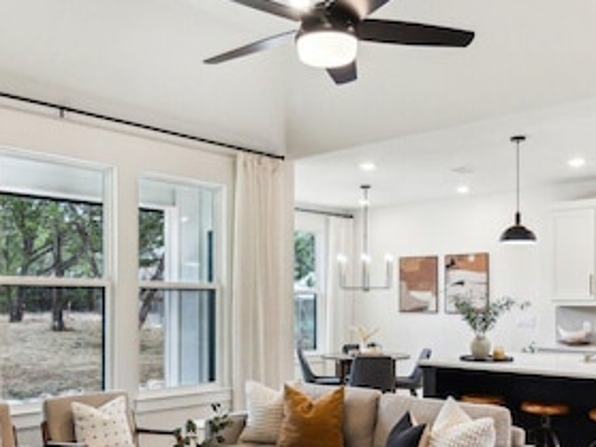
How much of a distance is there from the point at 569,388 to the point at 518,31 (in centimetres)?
277

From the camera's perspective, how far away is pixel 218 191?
20.0 ft

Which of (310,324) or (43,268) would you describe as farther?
(310,324)

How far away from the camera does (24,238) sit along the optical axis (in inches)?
188

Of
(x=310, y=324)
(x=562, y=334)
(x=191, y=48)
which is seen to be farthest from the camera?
(x=310, y=324)

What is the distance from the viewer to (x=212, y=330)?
233 inches

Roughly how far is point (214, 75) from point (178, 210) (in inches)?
47.7

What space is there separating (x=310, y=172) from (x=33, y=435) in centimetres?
411

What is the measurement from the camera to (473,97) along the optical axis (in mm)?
5213

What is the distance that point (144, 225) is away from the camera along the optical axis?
5559 millimetres

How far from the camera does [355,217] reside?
32.7ft

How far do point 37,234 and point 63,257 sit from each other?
252 mm

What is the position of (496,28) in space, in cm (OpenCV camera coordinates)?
(142, -135, 485)

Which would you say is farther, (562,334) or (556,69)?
(562,334)

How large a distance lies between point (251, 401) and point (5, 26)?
306cm

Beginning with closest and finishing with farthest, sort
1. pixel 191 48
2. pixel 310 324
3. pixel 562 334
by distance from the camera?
pixel 191 48 → pixel 562 334 → pixel 310 324

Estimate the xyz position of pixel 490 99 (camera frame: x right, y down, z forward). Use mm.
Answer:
(1470, -917, 5116)

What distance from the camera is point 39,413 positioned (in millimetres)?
4482

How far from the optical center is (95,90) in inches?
202

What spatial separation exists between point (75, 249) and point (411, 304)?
550 centimetres

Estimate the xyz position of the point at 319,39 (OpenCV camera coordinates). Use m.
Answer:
(0.09, -0.74, 2.82)

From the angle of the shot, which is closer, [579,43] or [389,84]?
[579,43]

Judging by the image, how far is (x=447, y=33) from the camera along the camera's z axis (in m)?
2.92
